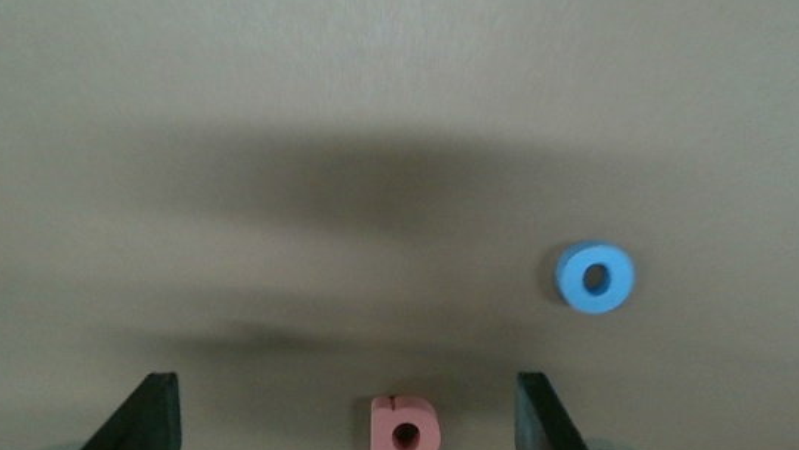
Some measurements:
Needed: the hand-frame displacement taking the fingertips to the pink letter @ (404,424). A rough figure will do. -> 0.02 m right, 0.04 m down and 0.04 m forward, relative to the hand.
